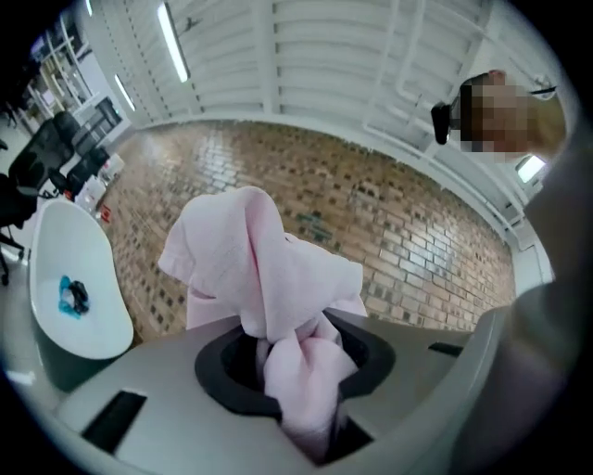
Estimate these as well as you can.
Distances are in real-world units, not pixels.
Checking: how far is pixel x=365, y=144 from pixel x=378, y=263? Tell me briefly. Answer: ~105.5cm
Which has the lower depth value, pixel x=279, y=175 or pixel x=378, y=263? Tell me briefly. Answer: That's pixel x=378, y=263.
Depth-wise, pixel x=365, y=144 or pixel x=339, y=229: which comes first? Tell me briefly. Answer: Pixel x=339, y=229 is closer.
Depth estimate for pixel x=307, y=203, please. Tell me briefly. Answer: Pixel x=307, y=203 sits about 77.0cm away.
